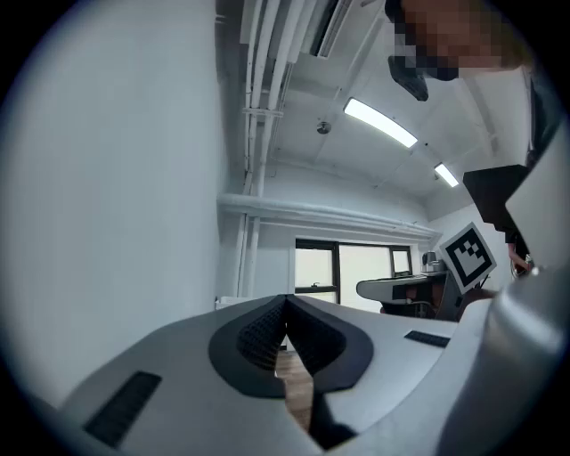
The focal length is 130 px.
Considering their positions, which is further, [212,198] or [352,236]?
[352,236]

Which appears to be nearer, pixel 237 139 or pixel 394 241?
pixel 237 139

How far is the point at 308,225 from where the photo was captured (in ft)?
7.607

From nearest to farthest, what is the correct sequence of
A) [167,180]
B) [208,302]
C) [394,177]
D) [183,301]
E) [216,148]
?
[167,180], [183,301], [216,148], [208,302], [394,177]

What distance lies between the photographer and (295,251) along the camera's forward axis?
211.4 centimetres

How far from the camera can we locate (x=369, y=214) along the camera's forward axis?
6.554 ft

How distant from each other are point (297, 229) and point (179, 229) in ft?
5.692

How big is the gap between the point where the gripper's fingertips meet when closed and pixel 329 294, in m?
2.589

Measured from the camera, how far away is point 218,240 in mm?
1780

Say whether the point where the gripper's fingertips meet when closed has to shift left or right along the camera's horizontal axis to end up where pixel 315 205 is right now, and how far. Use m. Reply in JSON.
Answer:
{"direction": "right", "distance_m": 0.409}

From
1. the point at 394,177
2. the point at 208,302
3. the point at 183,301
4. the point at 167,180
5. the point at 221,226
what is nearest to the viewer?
the point at 167,180

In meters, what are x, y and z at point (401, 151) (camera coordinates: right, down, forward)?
(2.412, -1.618, 2.039)

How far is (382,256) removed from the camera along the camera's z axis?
2.846 meters

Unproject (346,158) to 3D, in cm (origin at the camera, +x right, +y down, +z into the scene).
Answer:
(126.7, -149.0, 246.4)

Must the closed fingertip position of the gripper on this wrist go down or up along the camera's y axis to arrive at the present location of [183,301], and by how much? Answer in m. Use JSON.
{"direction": "down", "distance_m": 0.523}

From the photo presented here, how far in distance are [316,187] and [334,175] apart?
2.166ft

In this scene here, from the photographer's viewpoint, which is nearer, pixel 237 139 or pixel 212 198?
pixel 212 198

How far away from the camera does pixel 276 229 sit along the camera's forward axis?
2164 mm

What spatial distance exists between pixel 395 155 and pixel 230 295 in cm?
404.0

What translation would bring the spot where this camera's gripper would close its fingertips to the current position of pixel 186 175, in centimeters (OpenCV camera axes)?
(-72.0, -44.8, 69.5)

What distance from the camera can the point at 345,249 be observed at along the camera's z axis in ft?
8.716

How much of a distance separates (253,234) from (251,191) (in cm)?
68.1

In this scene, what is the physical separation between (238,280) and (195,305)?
0.625 m

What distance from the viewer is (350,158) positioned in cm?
247.1

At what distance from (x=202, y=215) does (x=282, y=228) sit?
4.168ft

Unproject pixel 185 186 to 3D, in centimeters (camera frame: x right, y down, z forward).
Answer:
(-72.0, -31.2, 82.1)

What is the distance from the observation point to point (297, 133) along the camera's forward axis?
205.0 cm
